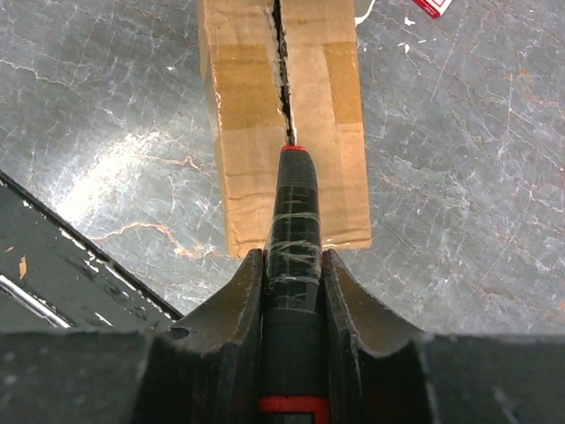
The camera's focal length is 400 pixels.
deeper object, the point at [356, 199] vs the point at [125, 113]	the point at [125, 113]
deeper object, the point at [557, 44] vs the point at [558, 343]	the point at [557, 44]
deeper object, the point at [352, 243] vs the point at [110, 210]	the point at [110, 210]
the point at [526, 46] z distance from camera	396mm
3D distance between the point at [356, 199] and the point at [526, 46]	322mm
